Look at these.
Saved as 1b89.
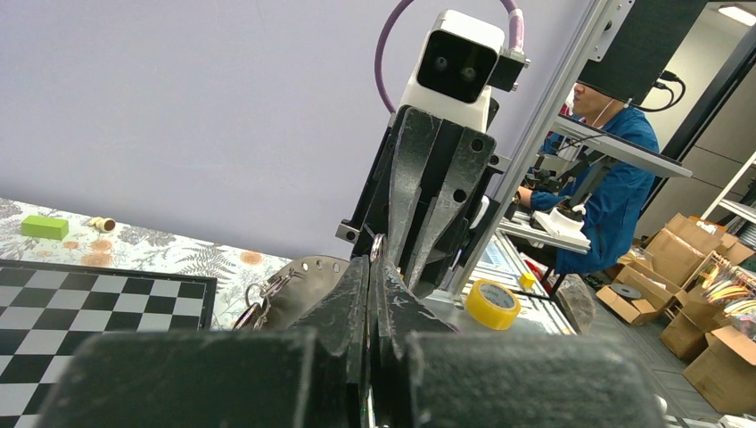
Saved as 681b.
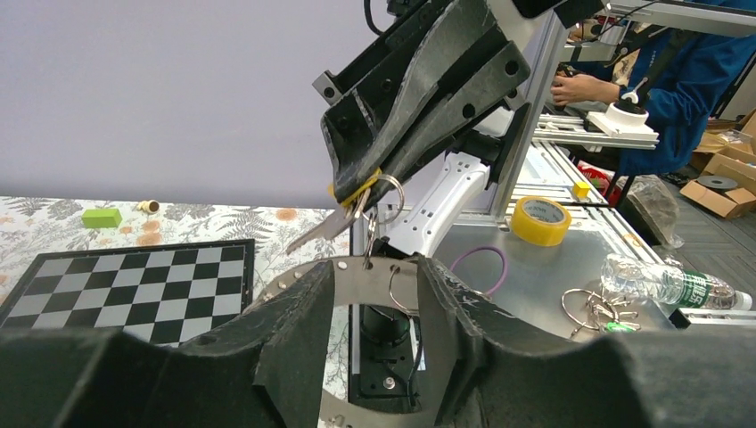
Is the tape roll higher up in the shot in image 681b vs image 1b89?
Yes
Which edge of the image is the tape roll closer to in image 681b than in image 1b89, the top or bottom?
Top
